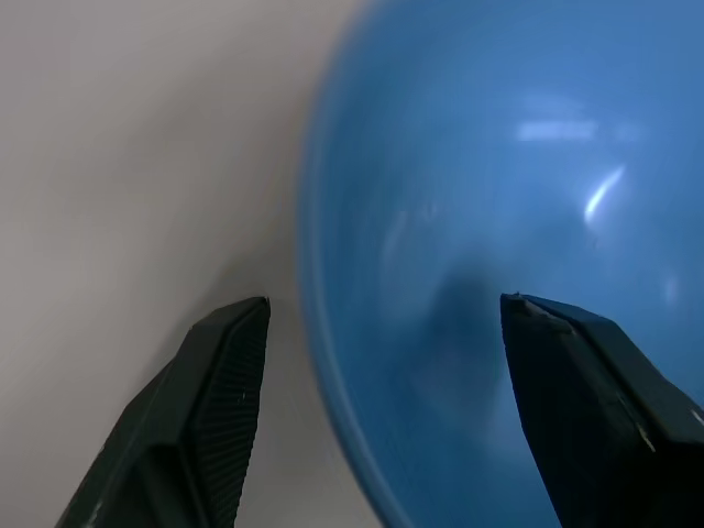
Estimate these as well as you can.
The estimated depth of point 540,338 from the camera is 8.1cm.
Straight-line distance, point 540,338 to point 538,263: 4.2cm.
The estimated depth of point 614,355 from the camera is 6.6cm.
Along the camera's viewing axis, point 454,304 is 11.0cm out.
